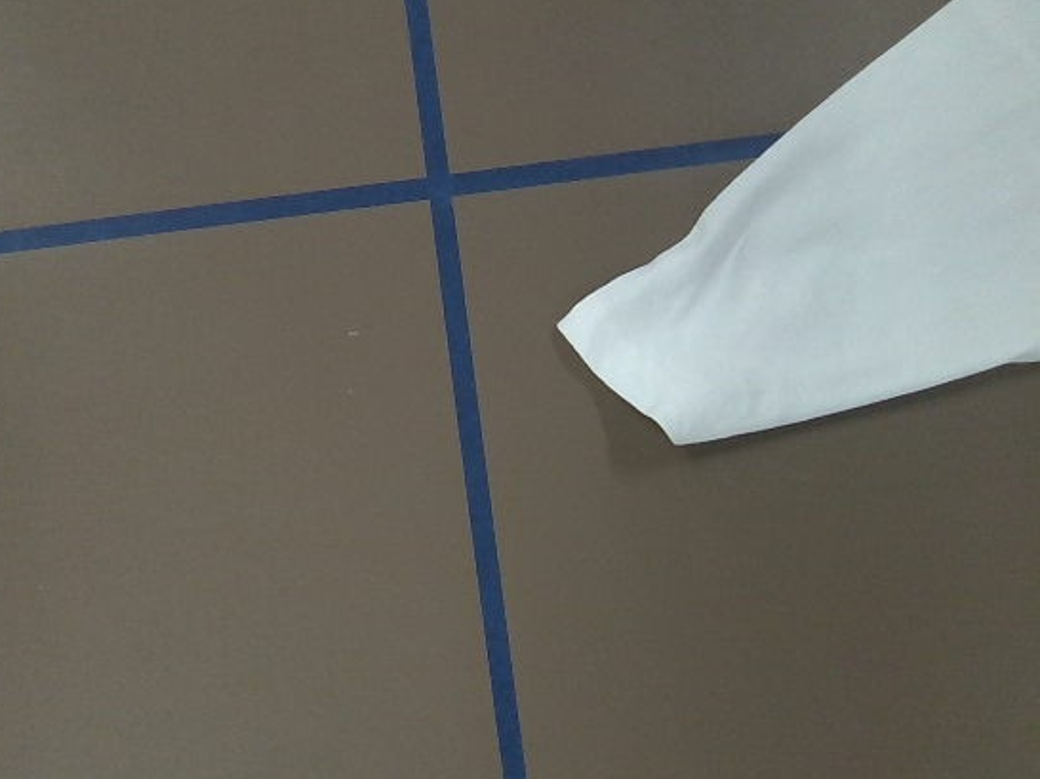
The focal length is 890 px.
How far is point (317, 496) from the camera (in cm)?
38.5
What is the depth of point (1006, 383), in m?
0.384
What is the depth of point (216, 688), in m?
0.382
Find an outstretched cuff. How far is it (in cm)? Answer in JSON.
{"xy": [810, 284], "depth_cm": 38.3}
